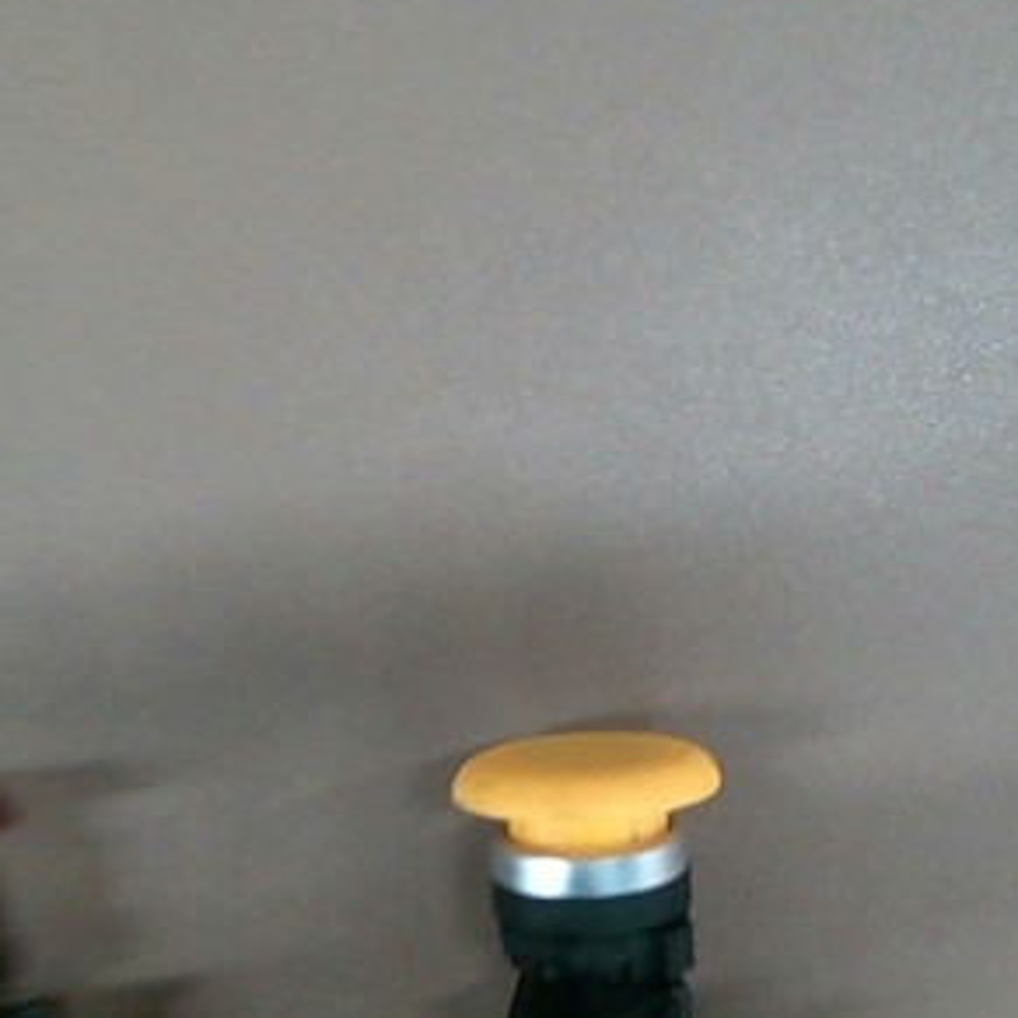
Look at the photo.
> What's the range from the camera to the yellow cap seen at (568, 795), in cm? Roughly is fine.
19 centimetres
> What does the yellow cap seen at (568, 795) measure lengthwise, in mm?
38 millimetres
